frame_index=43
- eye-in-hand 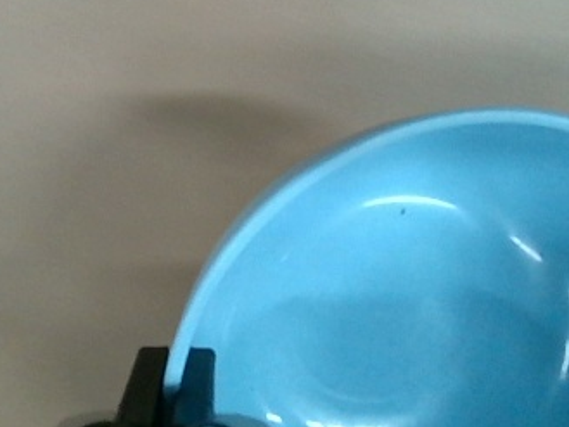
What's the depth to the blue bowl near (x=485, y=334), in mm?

197 mm.

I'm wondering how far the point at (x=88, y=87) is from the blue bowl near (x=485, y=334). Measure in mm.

143 mm.

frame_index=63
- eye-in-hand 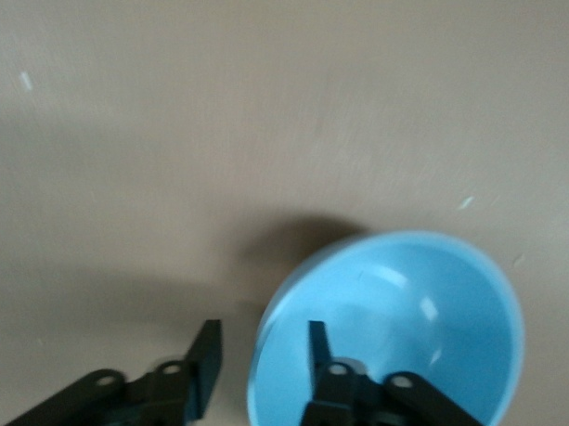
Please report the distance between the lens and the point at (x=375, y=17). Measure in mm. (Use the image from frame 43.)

227 mm.

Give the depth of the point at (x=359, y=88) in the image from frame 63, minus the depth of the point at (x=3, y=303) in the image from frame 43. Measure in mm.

-44 mm.

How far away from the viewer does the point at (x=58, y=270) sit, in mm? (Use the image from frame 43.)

230 mm.

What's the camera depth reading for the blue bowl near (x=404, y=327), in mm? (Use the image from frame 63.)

196 mm.

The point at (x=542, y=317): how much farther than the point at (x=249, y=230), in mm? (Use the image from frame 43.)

57 mm.

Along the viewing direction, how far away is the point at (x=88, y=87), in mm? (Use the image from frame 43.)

215 mm.

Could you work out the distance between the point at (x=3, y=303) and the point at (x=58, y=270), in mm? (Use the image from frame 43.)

22 mm.

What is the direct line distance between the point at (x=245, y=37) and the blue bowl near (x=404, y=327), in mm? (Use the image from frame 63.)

170 mm.

